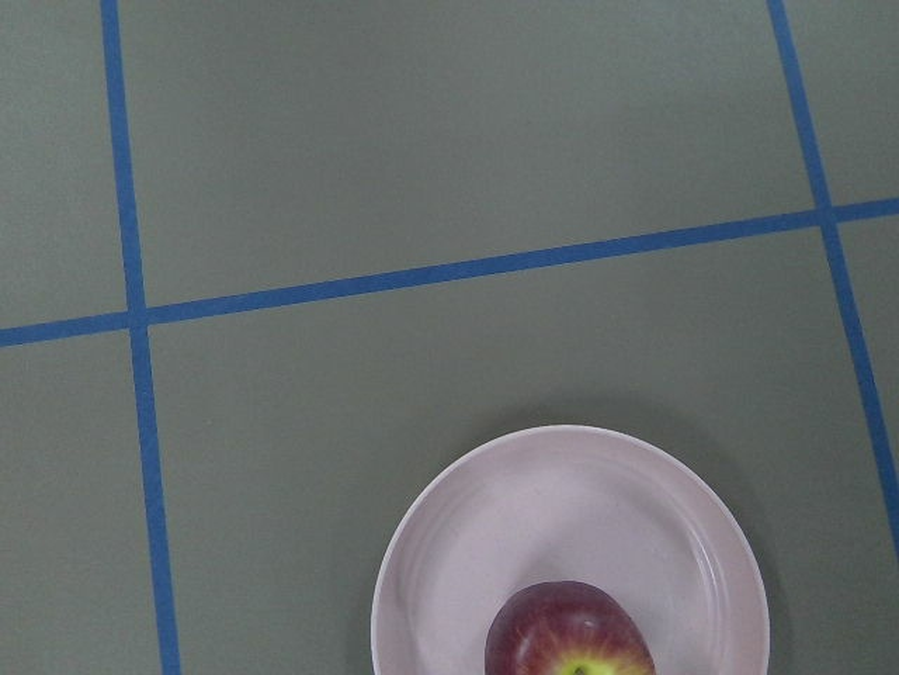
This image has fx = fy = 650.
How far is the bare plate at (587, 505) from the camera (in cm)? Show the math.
Physical span ≈ 18.5 cm
Opposite edges: (386, 550), (750, 550)
Span in pixels = 750 - 386 = 364 px
Distance = focal length * physical span / span in pixels = 650 * 18.5 / 364 = 33.0 cm
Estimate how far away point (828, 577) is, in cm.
35.5
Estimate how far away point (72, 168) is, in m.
0.38
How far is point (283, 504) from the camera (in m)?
0.36
